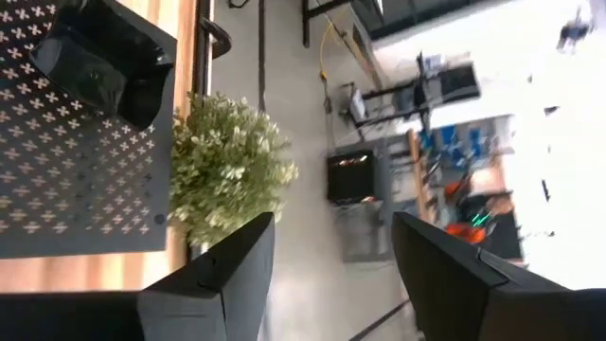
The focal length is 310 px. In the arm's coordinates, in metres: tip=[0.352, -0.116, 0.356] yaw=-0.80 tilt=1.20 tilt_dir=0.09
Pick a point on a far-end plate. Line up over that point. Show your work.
Far-end plate: at (99, 62)
Going straight down, the gripper lands at: (56, 268)
Gap right in the picture ≈ -0.026 m (measured parallel to the ground, though from here the point appears right of the landing spot)
Gap up in the picture ≈ 0.164 m
Picture right, in the arm's axes = (cos(yaw), sin(yaw)) = (cos(-0.80), sin(-0.80)) = (0.697, -0.717)
Picture up, in the arm's axes = (-sin(yaw), cos(yaw)) = (0.717, 0.697)
Move = gap right * picture right + gap up * picture up = -0.026 * (0.697, -0.717) + 0.164 * (0.717, 0.697) = (0.099, 0.133) m
Target = tip + move = (0.352, -0.116) + (0.099, 0.133) = (0.451, 0.017) m
Distance to move = sqrt(0.099^2 + 0.133^2) = 0.166 m
Already lined up (within 0.02 m)? 0.166 >= 0.02, so no
